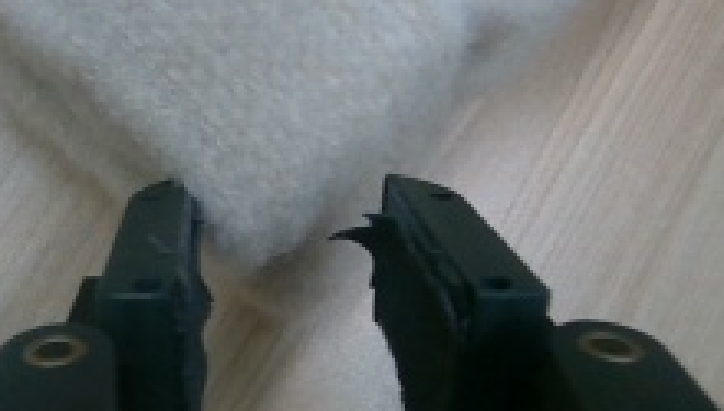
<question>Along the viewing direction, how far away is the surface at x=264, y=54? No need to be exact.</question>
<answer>11 centimeters.</answer>
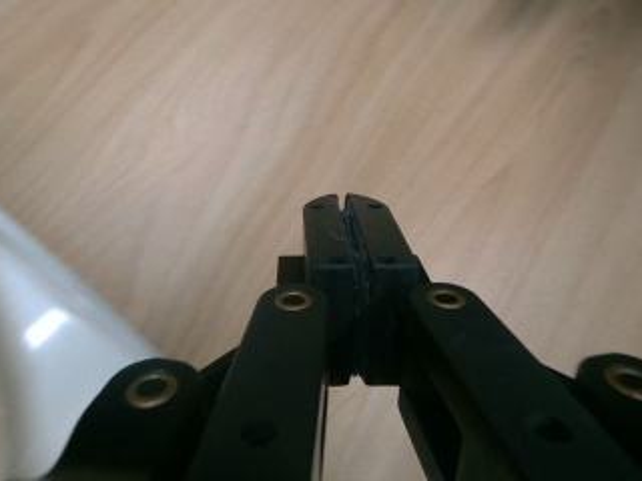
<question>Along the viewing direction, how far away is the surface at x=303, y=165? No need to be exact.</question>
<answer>23 centimeters.</answer>
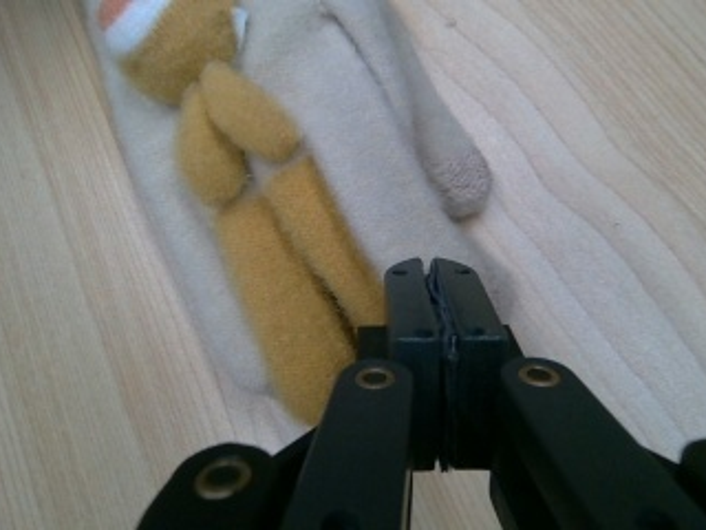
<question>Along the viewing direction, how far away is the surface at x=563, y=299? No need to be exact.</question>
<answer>14 centimeters.</answer>
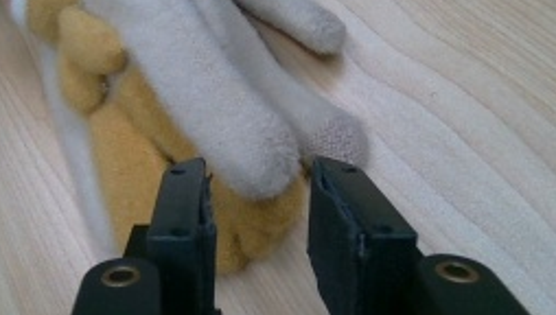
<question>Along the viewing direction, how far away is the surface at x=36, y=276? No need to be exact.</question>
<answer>15 centimeters.</answer>
